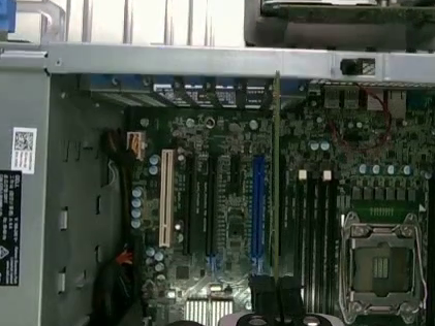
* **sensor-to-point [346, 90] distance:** 0.349 meters.
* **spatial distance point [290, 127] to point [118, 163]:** 0.155 meters.
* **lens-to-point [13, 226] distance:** 0.240 meters.
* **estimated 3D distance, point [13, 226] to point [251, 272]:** 0.211 meters.
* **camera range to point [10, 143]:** 0.238 meters.
